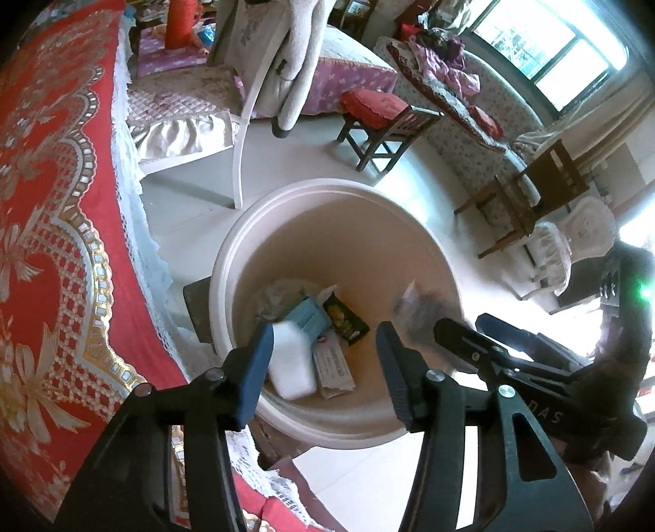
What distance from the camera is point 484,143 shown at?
1.425m

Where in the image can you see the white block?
(292, 364)

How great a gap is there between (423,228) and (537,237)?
2271mm

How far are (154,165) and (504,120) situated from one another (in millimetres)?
2637

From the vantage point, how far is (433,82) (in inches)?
60.22

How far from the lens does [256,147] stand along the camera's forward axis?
1.118 metres

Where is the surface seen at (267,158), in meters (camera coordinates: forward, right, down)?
(1.121, -0.269, -0.531)

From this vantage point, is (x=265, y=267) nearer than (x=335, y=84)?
Yes

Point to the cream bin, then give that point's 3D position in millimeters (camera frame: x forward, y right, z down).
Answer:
(286,196), at (235, -35, -69)

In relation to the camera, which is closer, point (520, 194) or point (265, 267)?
point (265, 267)

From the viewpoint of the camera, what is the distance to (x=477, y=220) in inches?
63.87

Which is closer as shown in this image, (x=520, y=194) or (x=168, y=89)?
(x=168, y=89)

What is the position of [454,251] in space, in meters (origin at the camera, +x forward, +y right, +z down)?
(1.377, 0.788, -0.102)

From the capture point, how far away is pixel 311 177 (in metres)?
1.175

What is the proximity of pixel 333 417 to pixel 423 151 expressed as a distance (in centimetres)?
197.9

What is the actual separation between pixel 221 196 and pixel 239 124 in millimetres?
431

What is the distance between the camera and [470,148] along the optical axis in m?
1.534

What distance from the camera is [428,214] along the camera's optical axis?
55.56 inches

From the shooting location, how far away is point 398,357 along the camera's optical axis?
0.295ft
